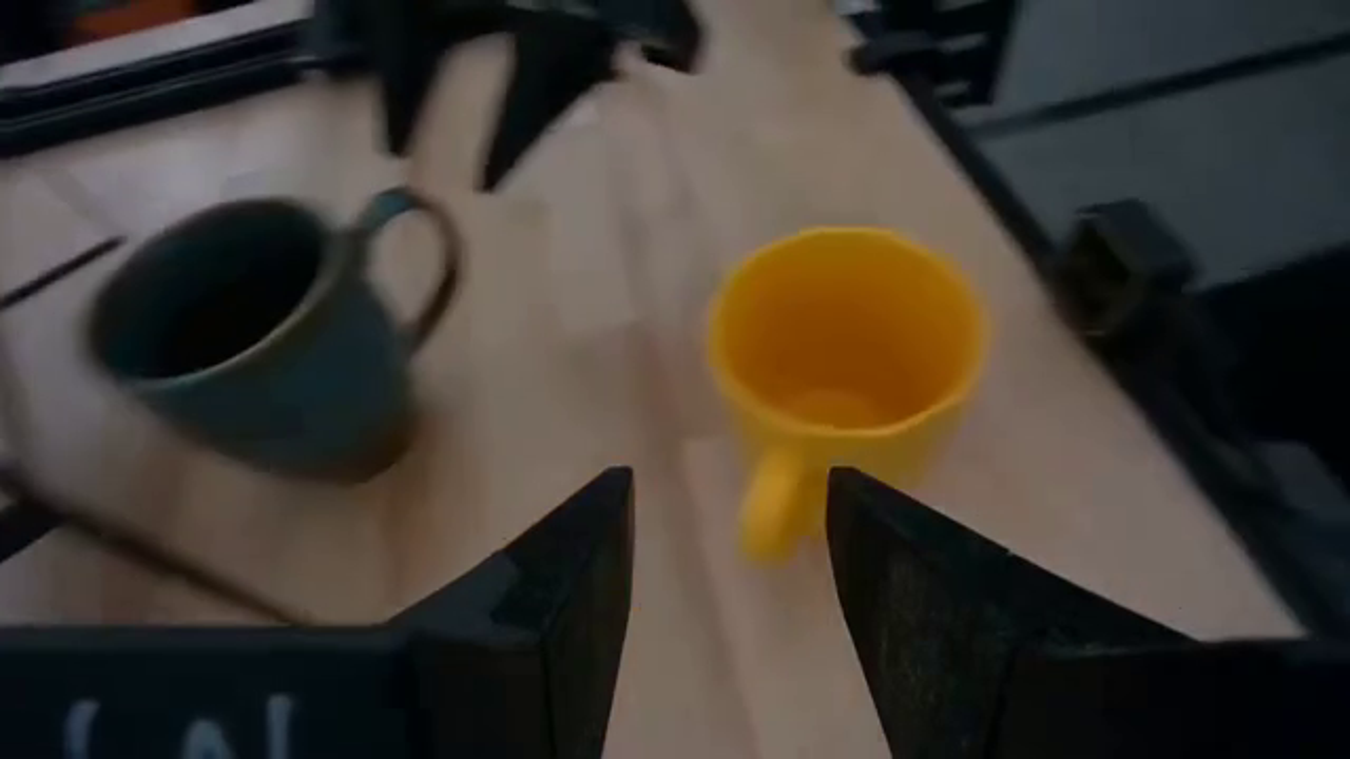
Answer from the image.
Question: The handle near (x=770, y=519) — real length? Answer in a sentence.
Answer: Judging from the image, the handle near (x=770, y=519) is about 34 millimetres long.

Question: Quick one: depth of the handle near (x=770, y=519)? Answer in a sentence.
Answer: Seen from the camera, the handle near (x=770, y=519) lies at a depth of 206 millimetres.

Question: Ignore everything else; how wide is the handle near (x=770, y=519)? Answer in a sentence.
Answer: The width of the handle near (x=770, y=519) is 17 millimetres.

